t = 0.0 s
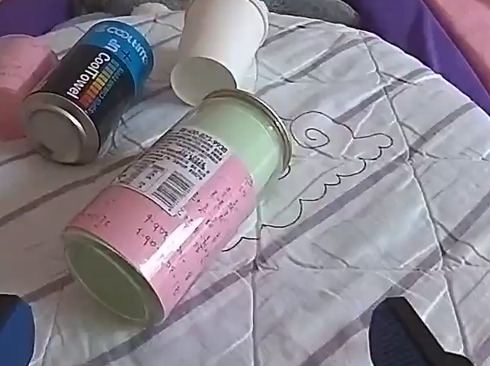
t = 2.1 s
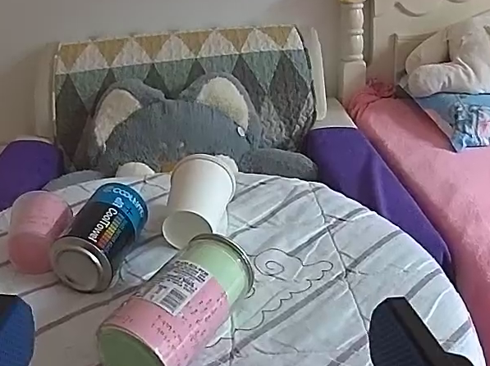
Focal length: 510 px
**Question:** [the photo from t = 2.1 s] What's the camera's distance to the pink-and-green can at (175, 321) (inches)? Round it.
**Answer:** Roughly 13 in.

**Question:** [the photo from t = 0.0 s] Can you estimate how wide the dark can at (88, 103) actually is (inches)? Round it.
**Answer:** Roughly 2 in.

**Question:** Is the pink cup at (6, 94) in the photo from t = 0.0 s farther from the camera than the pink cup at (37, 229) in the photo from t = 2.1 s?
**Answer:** No.

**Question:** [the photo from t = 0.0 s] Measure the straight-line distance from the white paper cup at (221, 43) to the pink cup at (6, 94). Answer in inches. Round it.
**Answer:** Roughly 7 in.

